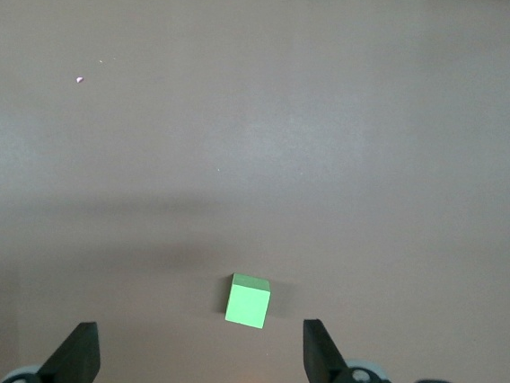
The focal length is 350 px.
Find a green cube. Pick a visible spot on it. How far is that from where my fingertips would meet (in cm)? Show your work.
Where the fingertips would meet: pixel (201, 325), depth ~ 16.4 cm
Green cube: pixel (250, 298), depth ~ 53.6 cm
Forward = object depth - fingertip depth = 53.6 - 16.4 = 37.2 cm
Right of the fingertips ~ 5.0 cm
Down from the fingertips ~ 9.4 cm
Distance = sqrt(forward**2 + right**2 + down**2) = sqrt(37.2**2 + 5.0**2 + 9.4**2) = 38.7 cm
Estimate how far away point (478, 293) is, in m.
0.585
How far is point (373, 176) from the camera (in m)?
0.571
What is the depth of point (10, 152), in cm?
57.6
